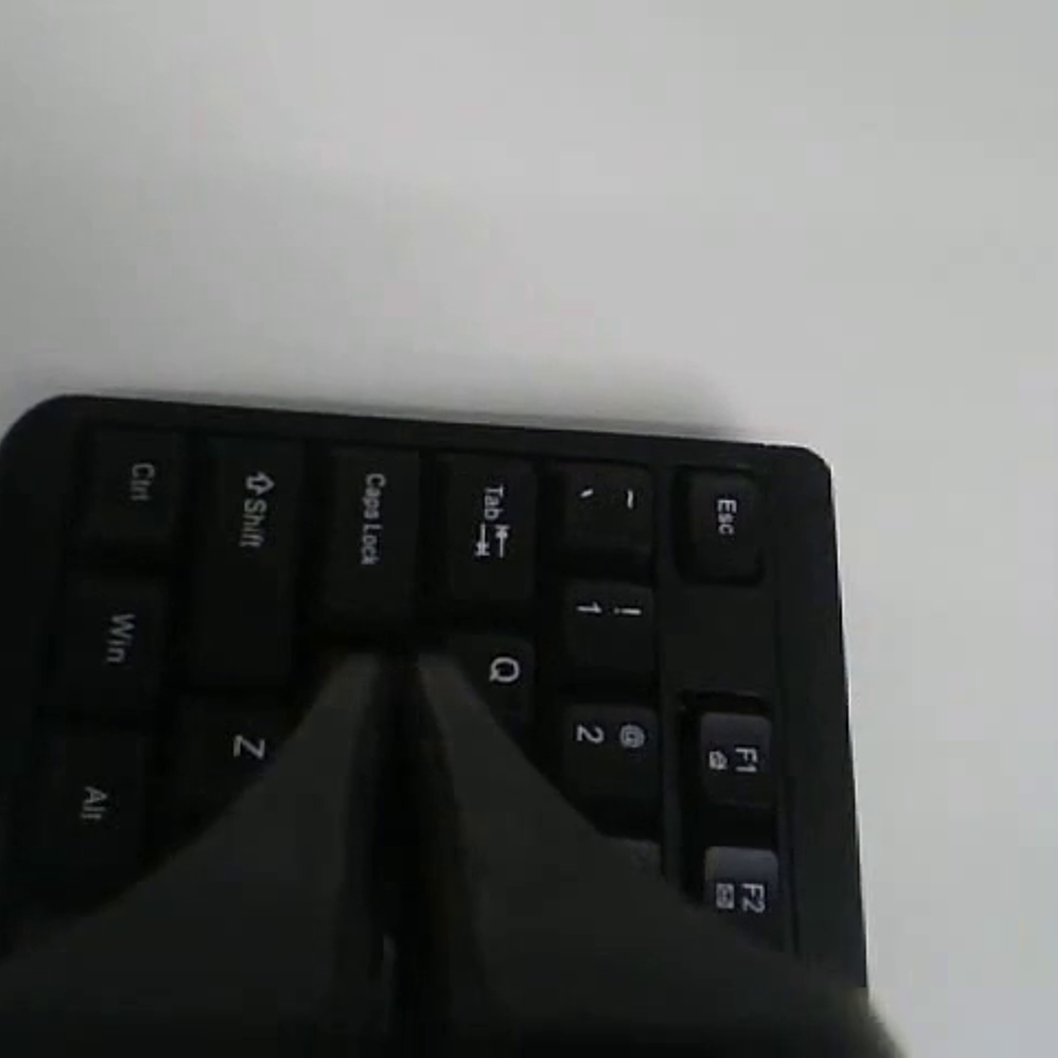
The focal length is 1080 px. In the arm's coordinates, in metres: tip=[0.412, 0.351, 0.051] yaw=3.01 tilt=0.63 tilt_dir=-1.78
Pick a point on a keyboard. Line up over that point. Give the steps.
Keyboard: pixel (175, 563)
Spot straight below the gripper: (362, 789)
Gap right in the image ≈ -0.031 m
Gap up in the image ≈ 0.033 m
Image right, in the arm's axes = (cos(yaw), sin(yaw)) = (cos(3.01), sin(3.01)) = (-0.991, 0.131)
Image up, in the arm's axes = (-sin(yaw), cos(yaw)) = (-0.131, -0.991)
Move = gap right * image right + gap up * image up = -0.031 * (-0.991, 0.131) + 0.033 * (-0.131, -0.991) = (0.026, -0.037) m
Goal = tip + move = (0.412, 0.351) + (0.026, -0.037) = (0.438, 0.314) m
Length of the move = sqrt(0.026^2 + (-0.037)^2) = 0.045 m
Already lined up (within 0.02 m)? 0.045 >= 0.02, so no
